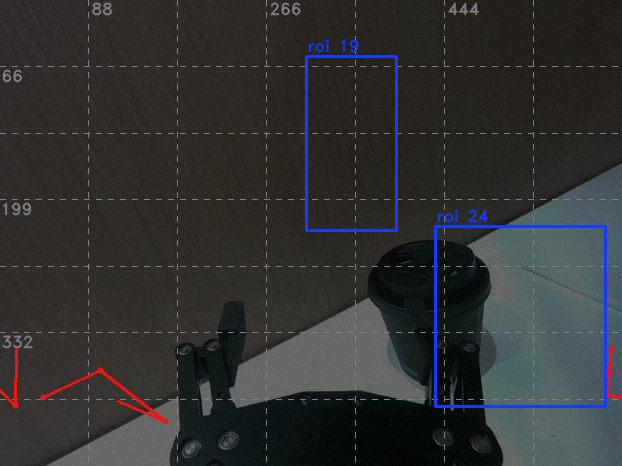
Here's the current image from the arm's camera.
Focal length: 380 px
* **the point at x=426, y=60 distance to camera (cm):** 40
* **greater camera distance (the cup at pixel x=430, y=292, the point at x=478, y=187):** point at x=478, y=187
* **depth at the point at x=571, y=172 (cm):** 55
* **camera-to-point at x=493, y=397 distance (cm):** 29
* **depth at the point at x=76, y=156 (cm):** 29
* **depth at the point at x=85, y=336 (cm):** 33
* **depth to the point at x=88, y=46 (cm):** 27
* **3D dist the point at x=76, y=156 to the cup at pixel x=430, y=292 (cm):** 28
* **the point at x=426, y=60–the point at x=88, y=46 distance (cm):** 31
